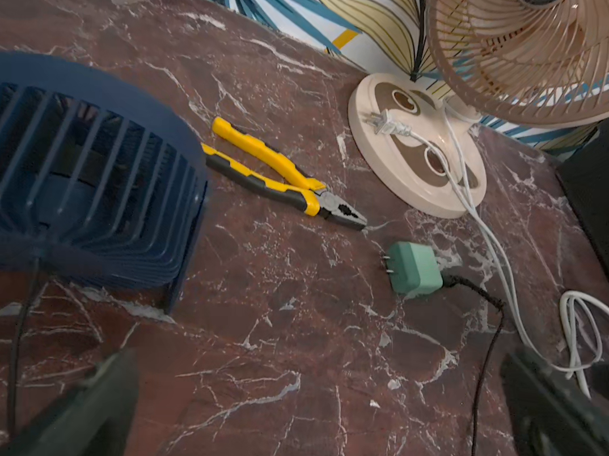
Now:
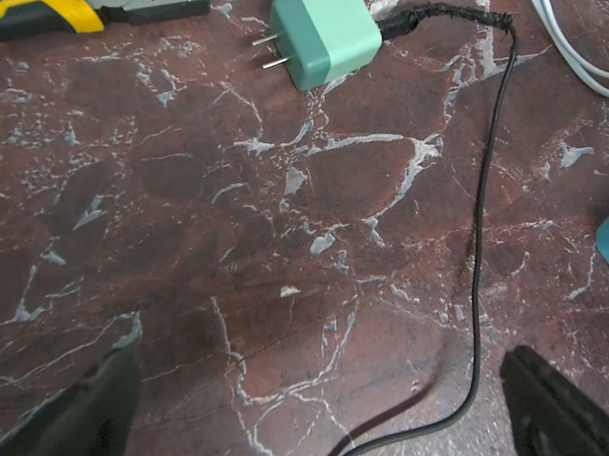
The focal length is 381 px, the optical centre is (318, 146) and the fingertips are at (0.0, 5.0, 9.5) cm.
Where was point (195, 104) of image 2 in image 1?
[344, 273]
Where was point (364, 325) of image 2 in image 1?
[409, 448]
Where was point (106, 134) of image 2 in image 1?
[302, 267]
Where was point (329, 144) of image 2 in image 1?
[403, 328]
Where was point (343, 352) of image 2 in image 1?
out of view
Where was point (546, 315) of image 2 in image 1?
out of view
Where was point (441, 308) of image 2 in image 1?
out of view
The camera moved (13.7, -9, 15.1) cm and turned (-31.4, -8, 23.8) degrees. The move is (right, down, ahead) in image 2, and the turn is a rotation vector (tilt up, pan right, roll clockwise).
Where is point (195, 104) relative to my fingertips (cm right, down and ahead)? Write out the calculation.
Match in image 1: (344, 273)
Lens distortion: small
Without the rotation = (344, 273) rotated by (31.4, 8, -23.8) degrees = (403, 31)
Parallax in x = 403 - 195 = 208 px
Pixels from centre = 403 - 318 = 85 px
Depth = (focal length * move right - pixels from centre * move ahead) / parallax = (381 * 13.7 - 85 * 15.1) / 208 = (5219.7 - 1283.5) / 208 = 3936.2 / 208 = 18.9 cm
Right of the camera = (x - centre x) * depth / focal length = (195 - 318) * 18.9 / 381 = -6.1 cm
Down from the camera = (y - centre y) * depth / focal length = (104 - 146) * 18.9 / 381 = -2.1 cm
From the fingertips = (right, down, depth) - fingertips = (-6.1, -2.1, 18.9) - (0.0, 5.0, 9.5) = (-6.1, -7.1, 9.4) cm
Between the fingers? no
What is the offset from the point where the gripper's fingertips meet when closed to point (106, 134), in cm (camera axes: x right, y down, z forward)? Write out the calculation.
Match in image 1: (302, 267)
Lens distortion: small
Without the rotation = (302, 267) rotated by (31.4, 8, -23.8) degrees = (361, 43)
Parallax in x = 361 - 106 = 255 px
Pixels from centre = 361 - 318 = 43 px
Depth = (focal length * move right - pixels from centre * move ahead) / parallax = (381 * 13.7 - 43 * 15.1) / 255 = (5219.7 - 649.3) / 255 = 4570.4 / 255 = 17.9 cm
Right of the camera = (x - centre x) * depth / focal length = (106 - 318) * 17.9 / 381 = -10.0 cm
Down from the camera = (y - centre y) * depth / focal length = (134 - 146) * 17.9 / 381 = -0.6 cm
From the fingertips = (right, down, depth) - fingertips = (-10.0, -0.6, 17.9) - (0.0, 5.0, 9.5) = (-10.0, -5.6, 8.4) cm
Between the fingers? no
